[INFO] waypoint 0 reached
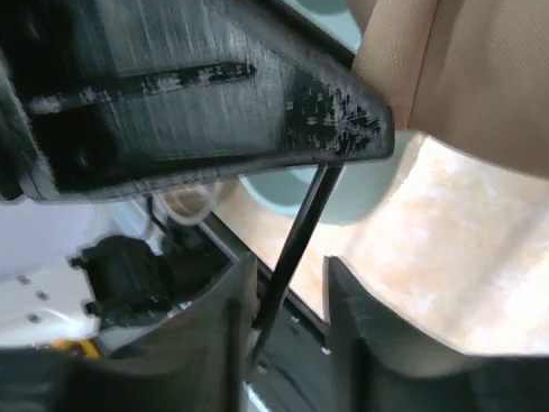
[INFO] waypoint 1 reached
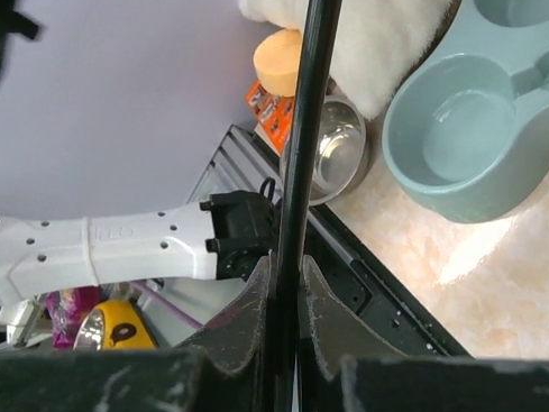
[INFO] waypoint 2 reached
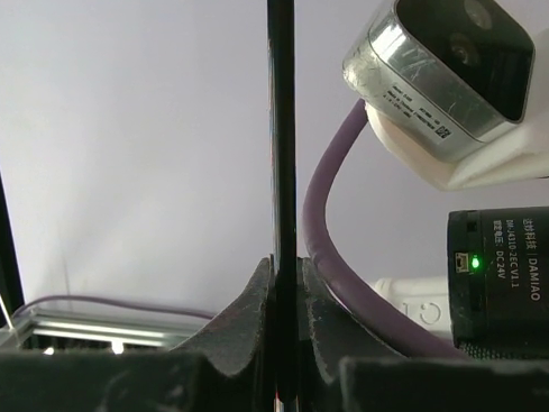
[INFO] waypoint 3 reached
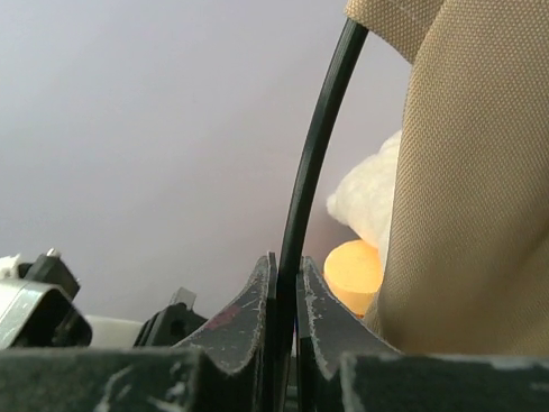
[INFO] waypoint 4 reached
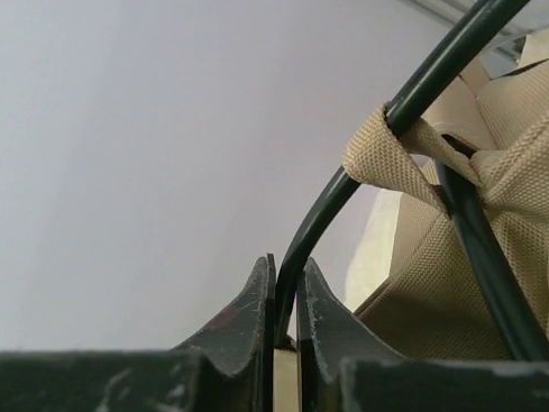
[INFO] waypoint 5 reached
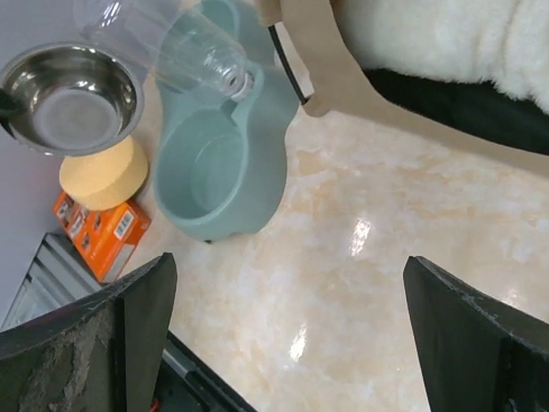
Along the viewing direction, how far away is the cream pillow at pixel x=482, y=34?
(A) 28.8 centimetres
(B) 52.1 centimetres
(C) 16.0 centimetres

A

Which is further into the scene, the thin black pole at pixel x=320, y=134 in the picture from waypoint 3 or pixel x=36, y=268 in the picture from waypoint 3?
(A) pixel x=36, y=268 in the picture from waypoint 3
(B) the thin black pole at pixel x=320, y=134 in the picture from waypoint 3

A

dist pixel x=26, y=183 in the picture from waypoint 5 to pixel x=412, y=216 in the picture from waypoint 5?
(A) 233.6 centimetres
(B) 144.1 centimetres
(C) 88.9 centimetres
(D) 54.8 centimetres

D

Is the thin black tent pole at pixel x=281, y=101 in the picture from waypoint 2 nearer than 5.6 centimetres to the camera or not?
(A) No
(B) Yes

A

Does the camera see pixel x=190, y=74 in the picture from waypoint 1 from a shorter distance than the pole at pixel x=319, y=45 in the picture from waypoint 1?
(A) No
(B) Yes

A

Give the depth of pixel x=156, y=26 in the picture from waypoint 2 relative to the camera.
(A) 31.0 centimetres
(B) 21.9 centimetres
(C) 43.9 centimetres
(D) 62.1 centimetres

D

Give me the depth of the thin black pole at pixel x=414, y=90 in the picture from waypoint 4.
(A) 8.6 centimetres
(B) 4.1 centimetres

A

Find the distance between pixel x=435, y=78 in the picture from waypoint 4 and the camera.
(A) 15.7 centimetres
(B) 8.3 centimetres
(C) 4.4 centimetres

B

